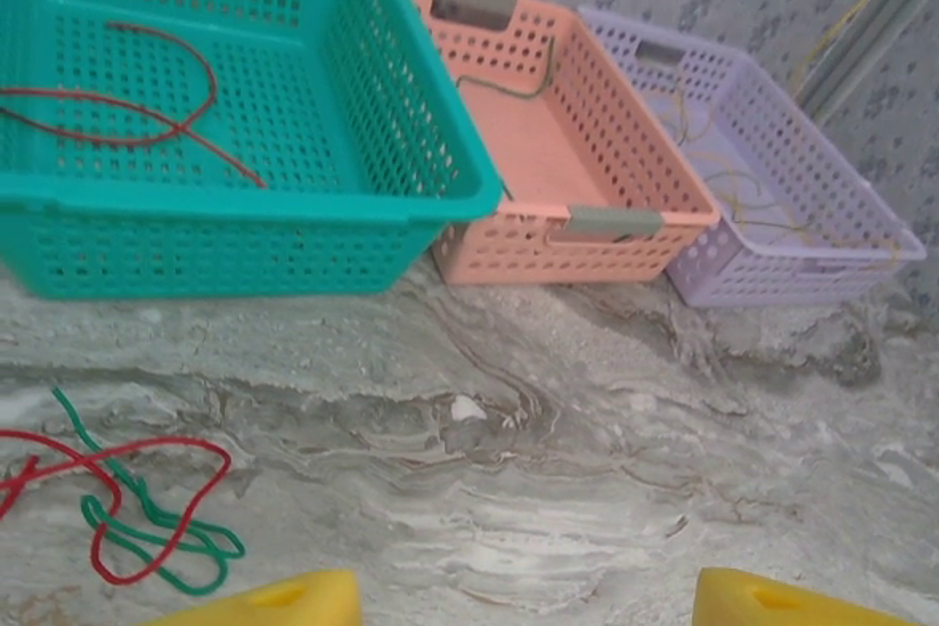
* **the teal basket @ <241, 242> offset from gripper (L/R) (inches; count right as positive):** -5.5
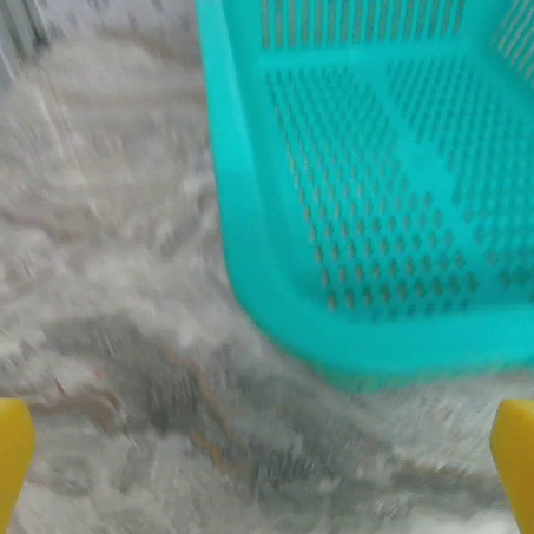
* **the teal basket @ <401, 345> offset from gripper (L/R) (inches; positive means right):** 1.4
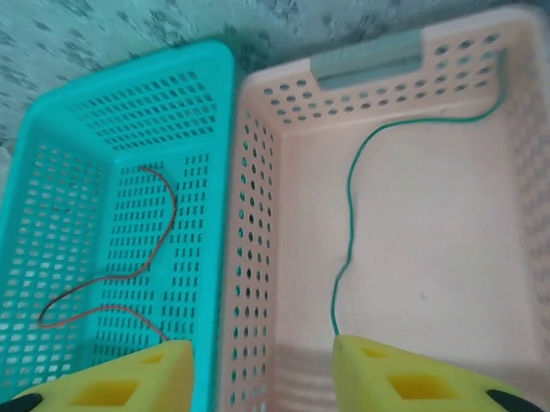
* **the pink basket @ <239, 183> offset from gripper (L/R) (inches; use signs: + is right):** -0.6
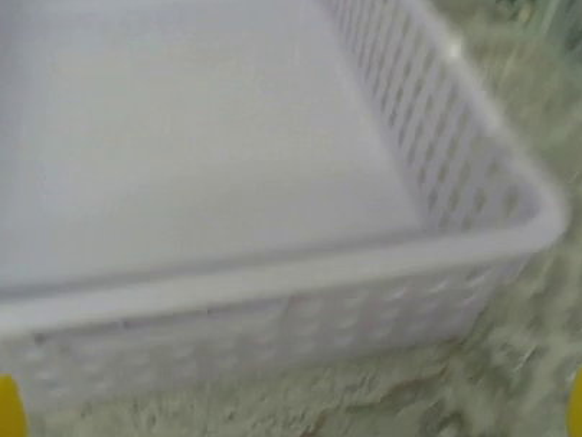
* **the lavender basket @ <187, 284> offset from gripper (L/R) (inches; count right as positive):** -1.1
